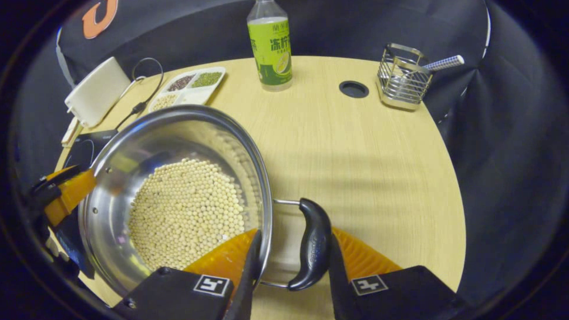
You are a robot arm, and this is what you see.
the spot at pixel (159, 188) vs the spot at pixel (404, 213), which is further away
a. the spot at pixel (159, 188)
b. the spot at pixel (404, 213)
a
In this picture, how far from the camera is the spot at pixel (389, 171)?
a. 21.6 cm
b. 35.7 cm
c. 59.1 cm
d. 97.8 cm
a
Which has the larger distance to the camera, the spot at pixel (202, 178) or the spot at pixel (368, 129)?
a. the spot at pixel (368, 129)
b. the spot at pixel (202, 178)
a
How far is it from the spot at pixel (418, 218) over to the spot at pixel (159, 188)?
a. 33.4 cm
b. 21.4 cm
a
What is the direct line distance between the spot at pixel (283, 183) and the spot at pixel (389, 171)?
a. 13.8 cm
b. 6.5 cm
a
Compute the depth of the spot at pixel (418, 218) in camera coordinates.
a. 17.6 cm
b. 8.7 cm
a
